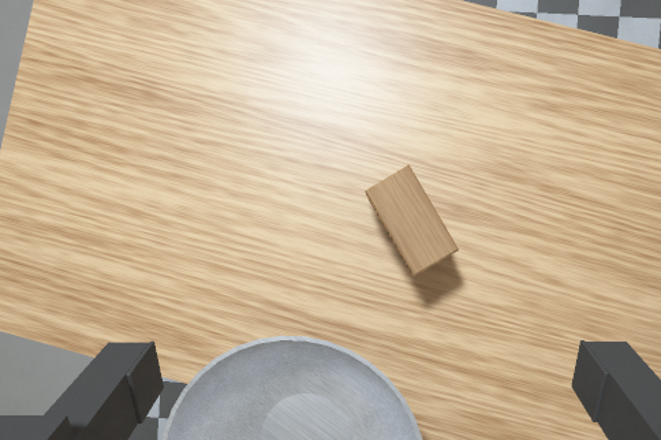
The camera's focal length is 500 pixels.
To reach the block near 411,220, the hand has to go right.
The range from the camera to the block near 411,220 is 33.4 cm.
